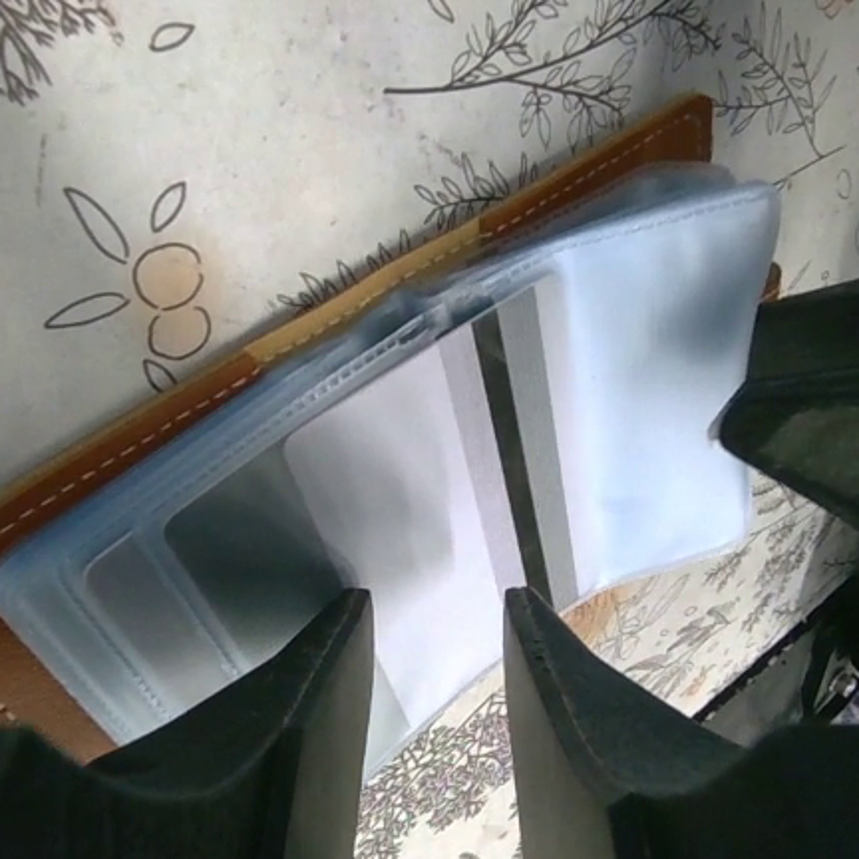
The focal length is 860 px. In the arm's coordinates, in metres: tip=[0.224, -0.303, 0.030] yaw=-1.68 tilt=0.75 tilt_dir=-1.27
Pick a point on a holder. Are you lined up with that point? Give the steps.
Holder: pixel (2, 547)
Where the gripper would land, going straight down: (401, 563)
Error right in the picture ≈ -0.059 m
Error up in the picture ≈ 0.030 m
Picture right, in the arm's axes = (cos(yaw), sin(yaw)) = (cos(-1.68), sin(-1.68)) = (-0.109, -0.994)
Picture up, in the arm's axes = (-sin(yaw), cos(yaw)) = (0.994, -0.109)
Move = error right · picture right + error up · picture up = -0.059 · (-0.109, -0.994) + 0.030 · (0.994, -0.109) = (0.036, 0.055) m
New position = tip + move = (0.224, -0.303) + (0.036, 0.055) = (0.260, -0.248) m
Length of the move = √(0.036² + 0.055²) = 0.066 m
Lined up (within 0.02 m)? 0.066 ≥ 0.02, so no
